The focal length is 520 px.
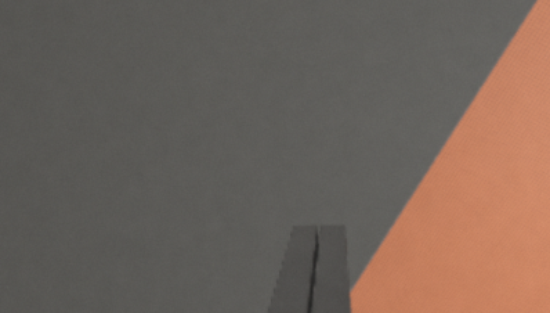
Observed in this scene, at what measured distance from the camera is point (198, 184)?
1.520ft

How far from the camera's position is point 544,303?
1.257 meters

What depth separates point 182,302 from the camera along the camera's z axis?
1.739ft

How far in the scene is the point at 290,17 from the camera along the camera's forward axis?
0.374 meters

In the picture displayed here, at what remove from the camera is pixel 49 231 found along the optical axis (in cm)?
52.7

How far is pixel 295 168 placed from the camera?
1.418 ft
